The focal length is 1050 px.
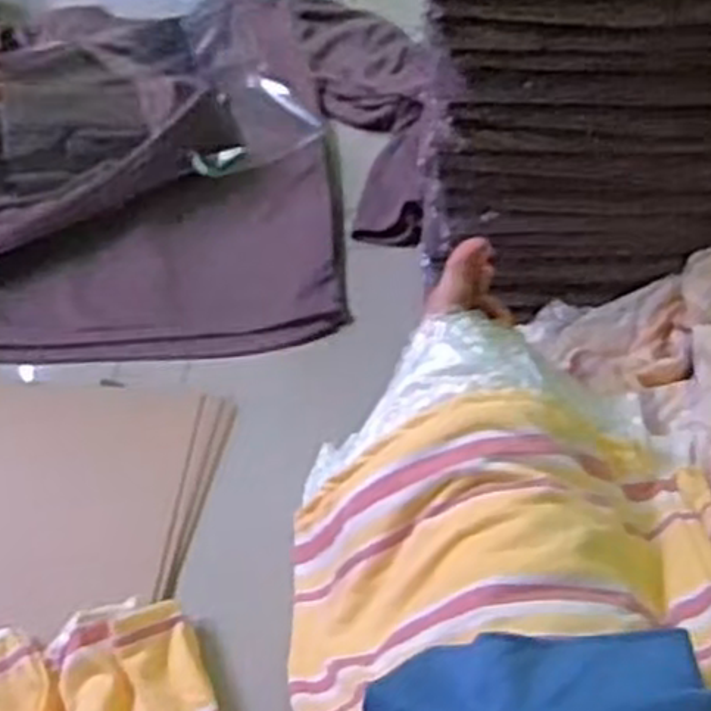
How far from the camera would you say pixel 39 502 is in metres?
0.84

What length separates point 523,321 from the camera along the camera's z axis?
2.995 feet

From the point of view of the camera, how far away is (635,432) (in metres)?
0.79

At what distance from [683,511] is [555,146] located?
0.29 metres

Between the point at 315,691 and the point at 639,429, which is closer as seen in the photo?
the point at 315,691

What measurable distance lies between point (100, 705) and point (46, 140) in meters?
0.59

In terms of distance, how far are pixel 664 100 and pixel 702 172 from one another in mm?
72

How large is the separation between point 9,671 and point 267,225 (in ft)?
1.61

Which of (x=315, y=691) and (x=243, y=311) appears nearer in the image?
(x=315, y=691)

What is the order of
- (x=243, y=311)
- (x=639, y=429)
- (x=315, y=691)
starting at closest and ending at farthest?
(x=315, y=691)
(x=639, y=429)
(x=243, y=311)

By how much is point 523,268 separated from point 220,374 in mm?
282

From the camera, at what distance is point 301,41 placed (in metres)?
1.21

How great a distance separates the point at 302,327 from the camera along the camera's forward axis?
967 mm

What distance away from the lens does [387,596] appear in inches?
27.06

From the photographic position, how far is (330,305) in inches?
38.60

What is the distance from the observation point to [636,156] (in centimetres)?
81.6

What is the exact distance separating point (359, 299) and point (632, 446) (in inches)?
12.68

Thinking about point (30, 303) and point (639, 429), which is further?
point (30, 303)

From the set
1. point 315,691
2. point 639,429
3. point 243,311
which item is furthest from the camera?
point 243,311

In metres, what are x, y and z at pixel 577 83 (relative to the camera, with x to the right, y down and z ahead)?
(0.161, -0.190, 0.780)

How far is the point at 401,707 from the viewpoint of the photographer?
56.8 cm

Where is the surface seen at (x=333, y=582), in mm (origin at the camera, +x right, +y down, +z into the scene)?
(-16, 163, 735)

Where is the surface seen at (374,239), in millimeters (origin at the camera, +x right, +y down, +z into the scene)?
(21, -106, 1041)
